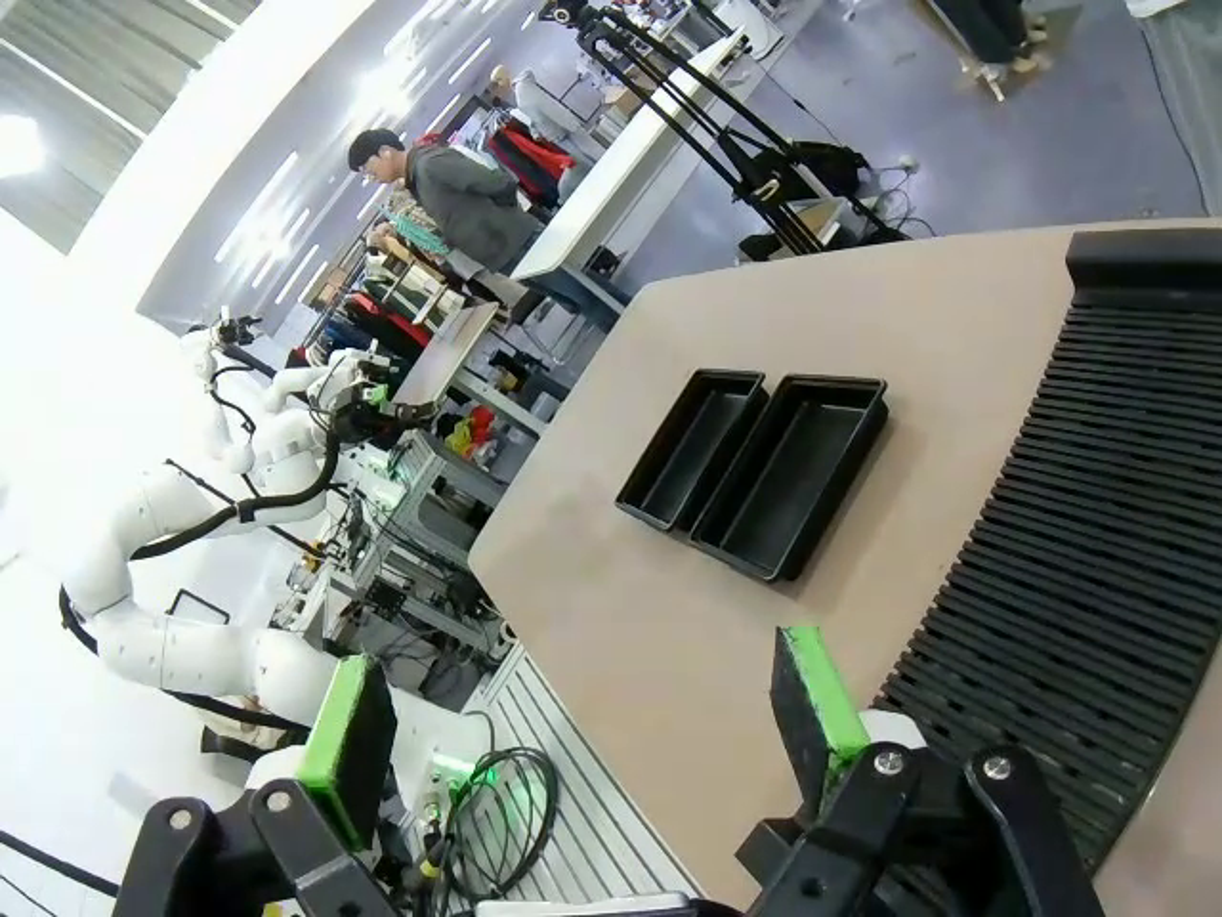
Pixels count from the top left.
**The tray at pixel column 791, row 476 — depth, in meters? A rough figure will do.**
0.61 m

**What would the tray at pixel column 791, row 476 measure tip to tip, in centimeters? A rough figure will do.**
19 cm

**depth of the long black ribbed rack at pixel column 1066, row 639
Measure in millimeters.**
312 mm

